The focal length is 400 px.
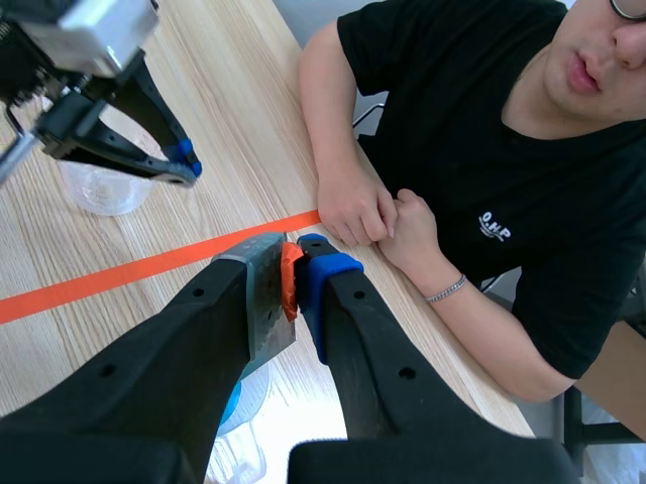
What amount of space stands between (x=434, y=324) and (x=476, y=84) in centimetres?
33.8

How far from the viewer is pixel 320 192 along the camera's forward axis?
54.0 cm

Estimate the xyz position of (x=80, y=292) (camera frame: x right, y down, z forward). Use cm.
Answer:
(-22.4, 4.8, 35.2)

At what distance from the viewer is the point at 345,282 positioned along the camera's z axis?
9.7 cm

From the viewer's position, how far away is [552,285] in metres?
0.534

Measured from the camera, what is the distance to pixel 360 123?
0.910 m

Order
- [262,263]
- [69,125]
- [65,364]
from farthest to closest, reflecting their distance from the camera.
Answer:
[65,364] → [69,125] → [262,263]

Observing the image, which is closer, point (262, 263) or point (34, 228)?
point (262, 263)

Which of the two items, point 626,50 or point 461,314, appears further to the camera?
point 461,314

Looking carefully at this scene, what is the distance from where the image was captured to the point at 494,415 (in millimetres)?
541

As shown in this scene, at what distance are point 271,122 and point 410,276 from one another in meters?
0.297

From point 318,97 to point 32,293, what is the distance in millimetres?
427

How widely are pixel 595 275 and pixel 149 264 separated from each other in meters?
0.535

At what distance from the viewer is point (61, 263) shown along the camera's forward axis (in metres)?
0.355

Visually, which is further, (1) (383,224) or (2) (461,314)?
(2) (461,314)

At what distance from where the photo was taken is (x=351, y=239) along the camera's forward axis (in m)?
0.521

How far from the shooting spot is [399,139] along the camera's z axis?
638 mm

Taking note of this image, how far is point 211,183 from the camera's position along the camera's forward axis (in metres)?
0.474

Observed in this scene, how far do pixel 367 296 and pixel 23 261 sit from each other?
1.221 ft

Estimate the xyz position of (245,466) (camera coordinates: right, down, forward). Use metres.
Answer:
(-0.076, 0.208, 0.359)

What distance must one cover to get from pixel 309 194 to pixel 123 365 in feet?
1.609

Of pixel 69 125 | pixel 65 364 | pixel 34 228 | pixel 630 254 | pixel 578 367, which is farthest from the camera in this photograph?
pixel 578 367

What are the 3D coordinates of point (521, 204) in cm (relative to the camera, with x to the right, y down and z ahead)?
(26.7, -5.0, 54.5)
